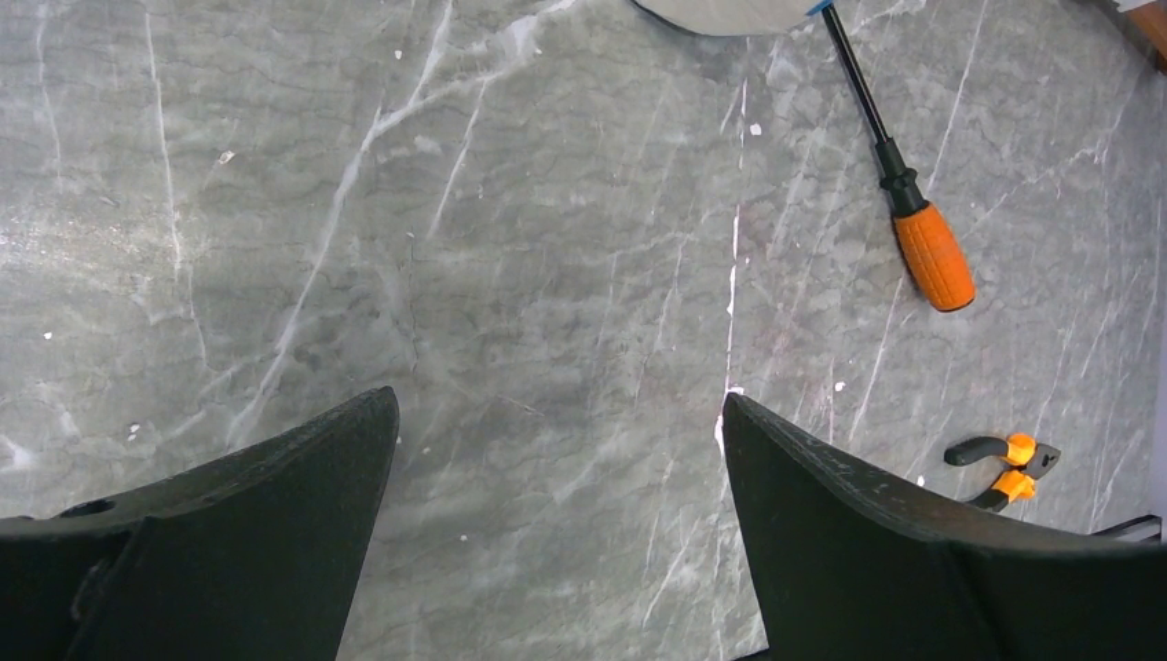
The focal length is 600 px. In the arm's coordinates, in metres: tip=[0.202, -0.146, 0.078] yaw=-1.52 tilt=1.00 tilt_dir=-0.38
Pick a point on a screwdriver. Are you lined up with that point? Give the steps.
Screwdriver: pixel (937, 267)
Where the gripper would land if lowered vertically: (455, 380)
Offset right in the image ≈ 0.268 m
Offset up in the image ≈ 0.053 m
Image right, in the arm's axes = (cos(yaw), sin(yaw)) = (cos(-1.52), sin(-1.52)) = (0.051, -0.999)
Image up, in the arm's axes = (-sin(yaw), cos(yaw)) = (0.999, 0.051)
Move = offset right × image right + offset up × image up = 0.268 × (0.051, -0.999) + 0.053 × (0.999, 0.051) = (0.067, -0.265) m
New position = tip + move = (0.202, -0.146) + (0.067, -0.265) = (0.269, -0.411) m
Length of the move = √(0.067² + (-0.265)²) = 0.273 m
Lined up (within 0.02 m)? 0.273 ≥ 0.02, so no
